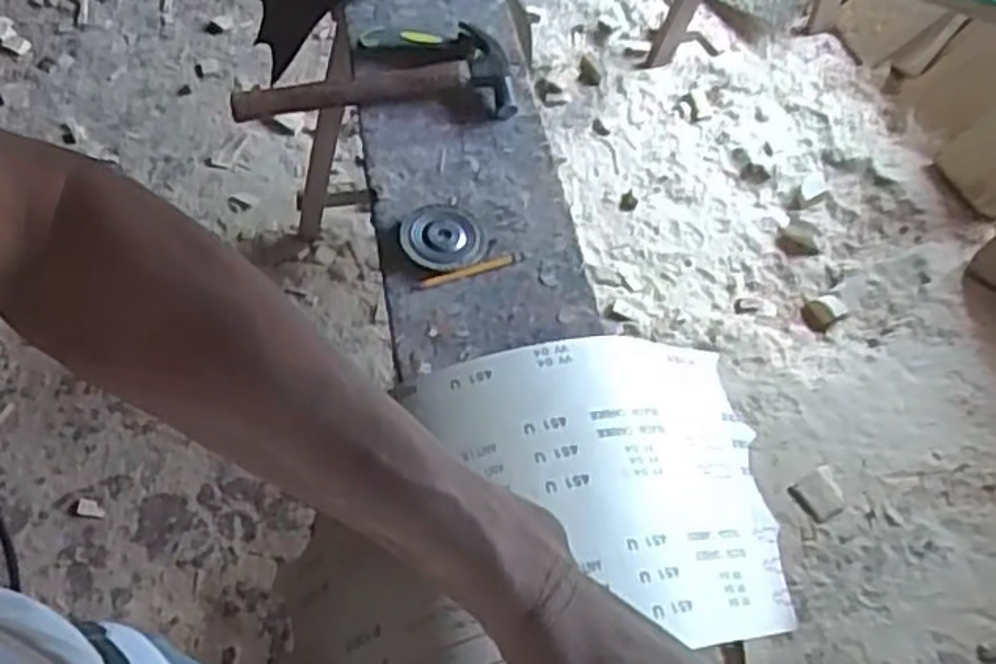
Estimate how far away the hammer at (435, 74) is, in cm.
108.7
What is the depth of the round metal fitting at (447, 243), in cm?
96.9
